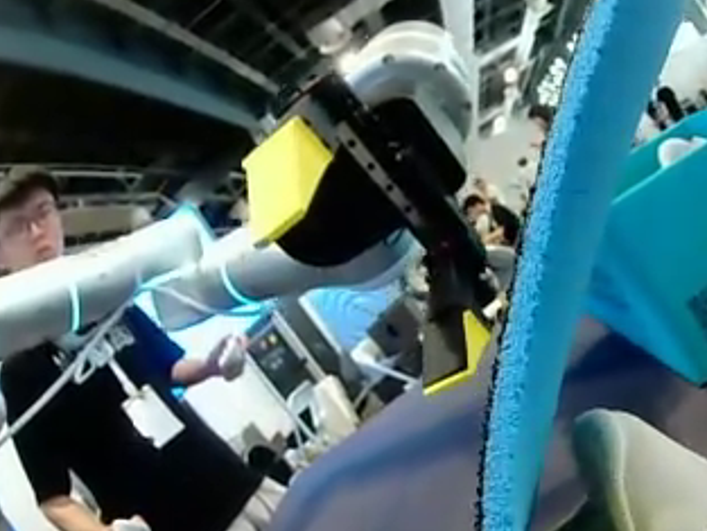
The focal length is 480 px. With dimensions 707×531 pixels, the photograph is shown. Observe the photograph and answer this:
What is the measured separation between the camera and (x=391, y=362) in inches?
110.00

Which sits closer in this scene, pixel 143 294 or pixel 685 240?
pixel 685 240

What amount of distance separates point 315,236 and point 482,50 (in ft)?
27.046

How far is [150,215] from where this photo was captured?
22.442 ft

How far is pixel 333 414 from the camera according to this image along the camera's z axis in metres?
3.955

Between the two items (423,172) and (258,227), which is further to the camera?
(423,172)

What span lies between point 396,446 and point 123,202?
7005 millimetres

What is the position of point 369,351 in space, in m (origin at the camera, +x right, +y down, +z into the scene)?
(0.097, 0.535, 2.968)

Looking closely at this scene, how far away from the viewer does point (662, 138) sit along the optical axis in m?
0.547

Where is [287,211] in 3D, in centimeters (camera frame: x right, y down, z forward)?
(-2.0, -1.6, 14.0)

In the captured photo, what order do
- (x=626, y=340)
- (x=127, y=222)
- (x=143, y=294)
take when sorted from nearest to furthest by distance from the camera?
(x=626, y=340) < (x=143, y=294) < (x=127, y=222)

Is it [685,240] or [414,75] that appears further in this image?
[414,75]

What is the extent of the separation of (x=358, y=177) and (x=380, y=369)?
268.6 cm

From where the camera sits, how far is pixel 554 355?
0.222ft

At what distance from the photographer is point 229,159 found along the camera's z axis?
24.695ft

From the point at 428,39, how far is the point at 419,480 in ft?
1.399

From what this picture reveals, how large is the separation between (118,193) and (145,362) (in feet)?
20.695

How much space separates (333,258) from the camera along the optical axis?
0.288m

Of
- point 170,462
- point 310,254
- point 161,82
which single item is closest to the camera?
point 310,254

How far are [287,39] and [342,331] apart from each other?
15.564 ft

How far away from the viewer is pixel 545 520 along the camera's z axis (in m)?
0.250

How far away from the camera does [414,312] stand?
277.7cm

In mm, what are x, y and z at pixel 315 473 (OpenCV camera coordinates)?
(-90, 391, 864)
